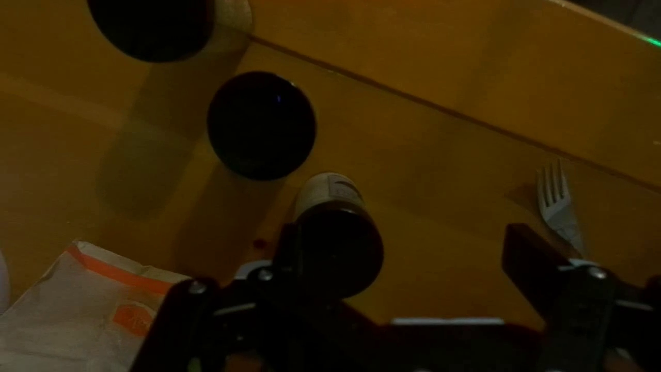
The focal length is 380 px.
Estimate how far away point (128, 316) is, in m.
0.21
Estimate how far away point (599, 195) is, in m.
0.26
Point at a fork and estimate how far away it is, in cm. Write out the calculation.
Position in the image: (563, 217)
Edges: (541, 215), (573, 206)
Apparent size = √((573 − 541)² + (215 − 206)²) = 33 px
Real size ≈ 2.2 cm
Depth = focal length × real size ÷ apparent size = 380 × 2.2 ÷ 33 = 25.3 cm
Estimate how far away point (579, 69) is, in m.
0.24
